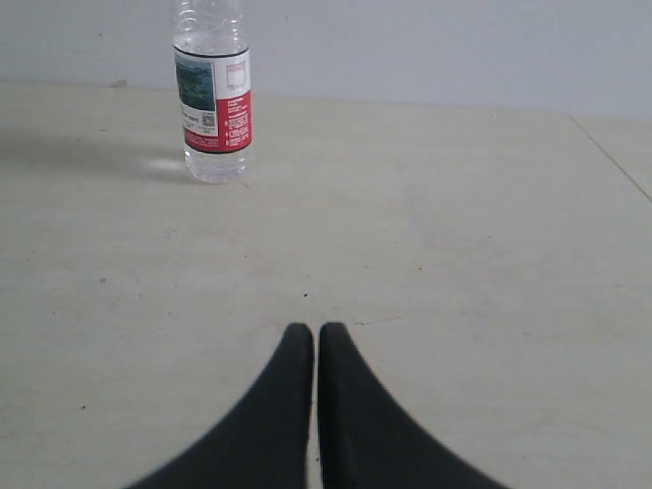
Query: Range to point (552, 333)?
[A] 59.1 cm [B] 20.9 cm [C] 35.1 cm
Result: C
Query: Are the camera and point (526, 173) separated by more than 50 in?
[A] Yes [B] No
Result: B
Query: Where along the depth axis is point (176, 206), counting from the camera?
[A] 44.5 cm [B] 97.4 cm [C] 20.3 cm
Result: A
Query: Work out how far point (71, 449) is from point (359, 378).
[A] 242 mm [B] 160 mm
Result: A
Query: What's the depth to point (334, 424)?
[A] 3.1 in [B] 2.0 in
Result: A
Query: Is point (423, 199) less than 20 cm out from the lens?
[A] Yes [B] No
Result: B
